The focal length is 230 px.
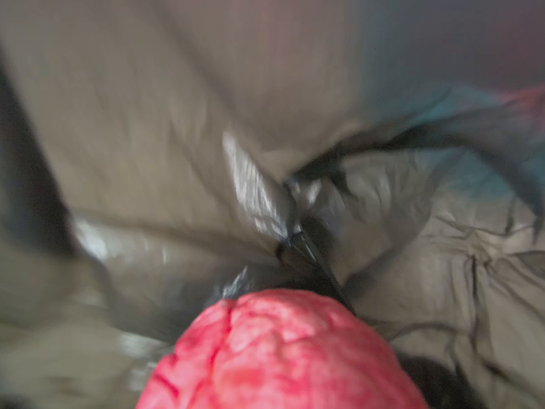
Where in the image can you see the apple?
[281, 353]

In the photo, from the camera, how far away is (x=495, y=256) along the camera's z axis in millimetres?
127

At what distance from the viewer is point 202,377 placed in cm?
5.8

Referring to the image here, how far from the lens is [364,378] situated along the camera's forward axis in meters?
0.061

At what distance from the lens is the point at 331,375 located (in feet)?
0.198

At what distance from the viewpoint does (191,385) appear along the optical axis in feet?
0.195
